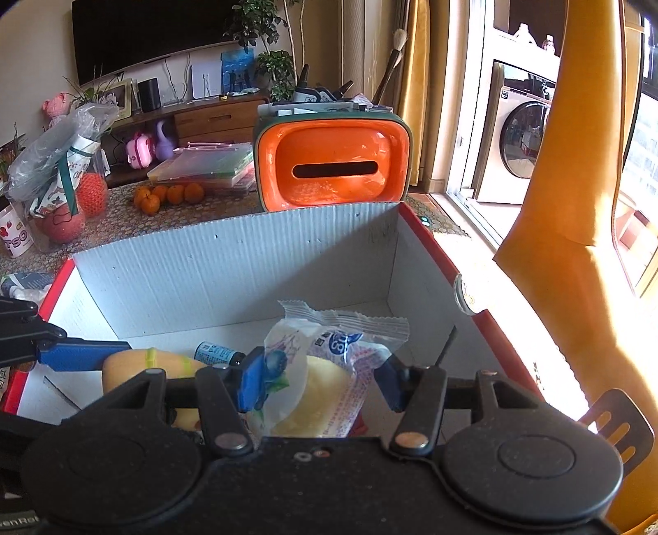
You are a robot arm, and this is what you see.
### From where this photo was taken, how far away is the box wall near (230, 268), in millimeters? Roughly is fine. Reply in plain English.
About 233 millimetres from the camera.

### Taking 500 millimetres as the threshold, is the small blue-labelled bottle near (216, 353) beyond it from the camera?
No

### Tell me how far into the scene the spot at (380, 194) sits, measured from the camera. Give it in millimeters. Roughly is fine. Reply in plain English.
Roughly 374 millimetres from the viewpoint.

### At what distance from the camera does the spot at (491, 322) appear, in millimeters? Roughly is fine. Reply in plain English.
It's roughly 137 millimetres from the lens.

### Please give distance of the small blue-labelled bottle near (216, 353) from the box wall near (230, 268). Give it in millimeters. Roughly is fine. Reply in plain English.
About 67 millimetres.

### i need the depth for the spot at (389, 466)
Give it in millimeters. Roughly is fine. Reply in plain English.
50 millimetres or so.

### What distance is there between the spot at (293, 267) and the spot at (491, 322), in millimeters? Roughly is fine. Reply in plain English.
Straight line: 156 millimetres.

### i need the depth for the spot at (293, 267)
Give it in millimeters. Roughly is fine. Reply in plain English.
Approximately 245 millimetres.

